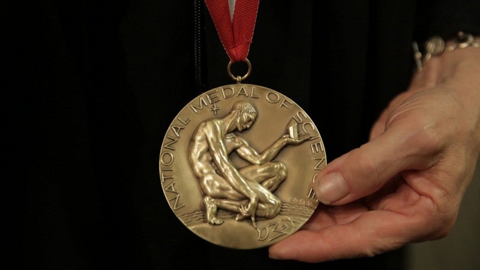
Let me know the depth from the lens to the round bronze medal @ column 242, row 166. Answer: 309 millimetres
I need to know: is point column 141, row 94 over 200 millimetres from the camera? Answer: yep
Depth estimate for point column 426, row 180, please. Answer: 291 millimetres
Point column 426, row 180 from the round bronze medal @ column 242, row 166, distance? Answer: 83 millimetres
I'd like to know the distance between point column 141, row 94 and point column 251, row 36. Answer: 57 millimetres
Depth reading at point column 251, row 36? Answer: 301 millimetres
